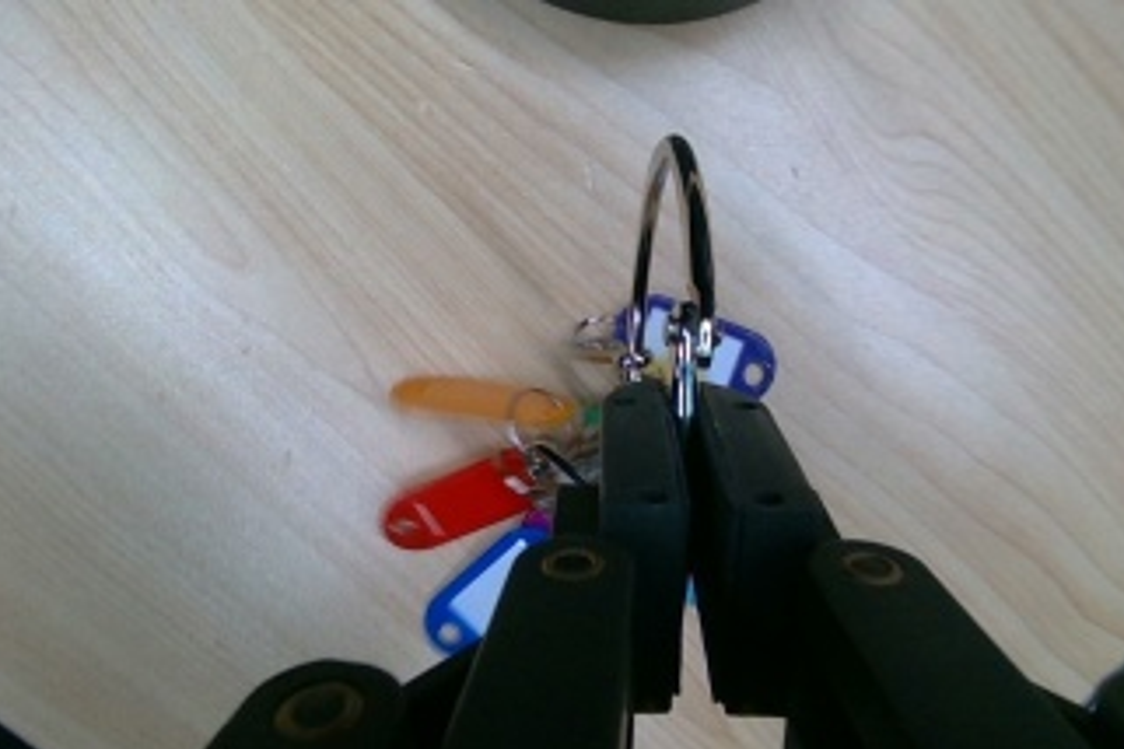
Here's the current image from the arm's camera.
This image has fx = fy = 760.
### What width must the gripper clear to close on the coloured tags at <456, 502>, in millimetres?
Close to 17 millimetres.

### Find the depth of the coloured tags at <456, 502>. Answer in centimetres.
That's 20.6 centimetres.

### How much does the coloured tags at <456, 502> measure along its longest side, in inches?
Around 1.7 inches long.

